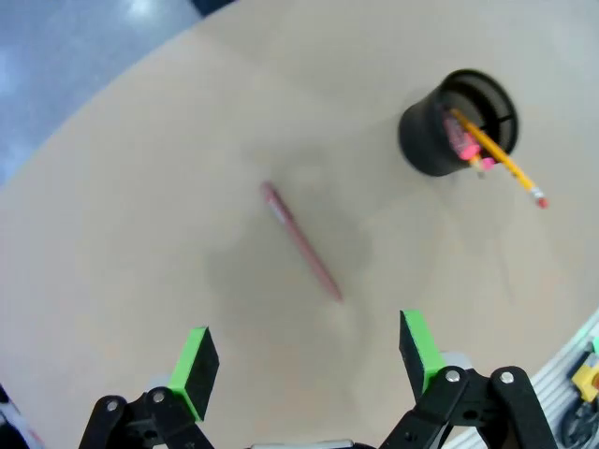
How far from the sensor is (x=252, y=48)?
324 millimetres

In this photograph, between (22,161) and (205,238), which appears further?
(22,161)

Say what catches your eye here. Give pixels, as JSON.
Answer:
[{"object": "yellow-orange pen", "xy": [494, 155]}, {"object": "holder", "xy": [457, 122]}]

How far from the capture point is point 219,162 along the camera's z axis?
0.330m

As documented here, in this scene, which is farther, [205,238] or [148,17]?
[148,17]

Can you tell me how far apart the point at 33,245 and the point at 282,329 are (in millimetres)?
323

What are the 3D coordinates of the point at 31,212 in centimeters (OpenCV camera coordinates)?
(-33.2, -2.3, 32.4)

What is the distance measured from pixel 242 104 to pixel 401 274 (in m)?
0.240

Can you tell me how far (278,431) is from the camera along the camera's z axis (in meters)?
0.352

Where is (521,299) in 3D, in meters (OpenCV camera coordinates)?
(0.272, 0.085, 0.352)

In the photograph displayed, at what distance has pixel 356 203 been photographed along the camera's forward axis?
0.337 metres

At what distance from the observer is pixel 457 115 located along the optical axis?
0.292 m

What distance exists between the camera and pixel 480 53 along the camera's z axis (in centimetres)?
33.1

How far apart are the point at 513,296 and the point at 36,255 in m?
0.584

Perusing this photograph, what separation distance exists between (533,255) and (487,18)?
30.8 centimetres

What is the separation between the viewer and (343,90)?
1.082 feet

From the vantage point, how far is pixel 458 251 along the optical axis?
34.4 centimetres

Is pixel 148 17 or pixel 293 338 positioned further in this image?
pixel 148 17
